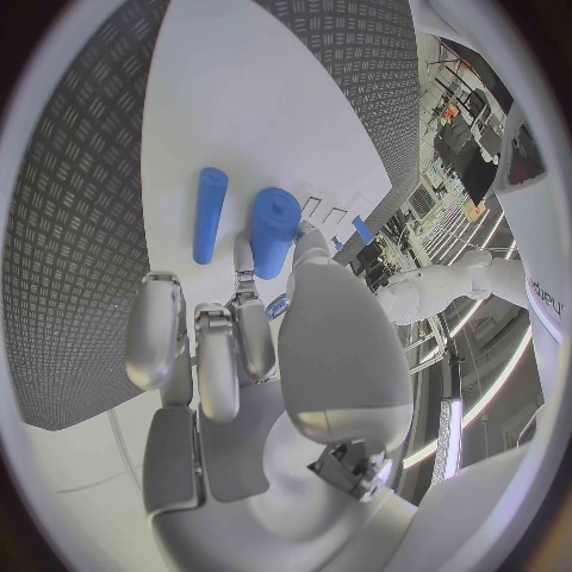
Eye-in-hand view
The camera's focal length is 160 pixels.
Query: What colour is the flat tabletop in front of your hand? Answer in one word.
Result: White
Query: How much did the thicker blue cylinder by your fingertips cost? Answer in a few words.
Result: Can't tell from the photo.
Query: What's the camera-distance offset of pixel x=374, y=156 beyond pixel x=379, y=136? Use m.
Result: 0.023
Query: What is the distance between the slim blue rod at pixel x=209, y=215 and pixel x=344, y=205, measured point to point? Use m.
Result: 0.179
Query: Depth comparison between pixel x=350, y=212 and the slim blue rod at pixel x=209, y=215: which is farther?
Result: pixel x=350, y=212
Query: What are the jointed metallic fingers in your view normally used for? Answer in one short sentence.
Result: They are used for gripping and handling objects.
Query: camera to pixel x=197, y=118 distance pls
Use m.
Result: 0.049
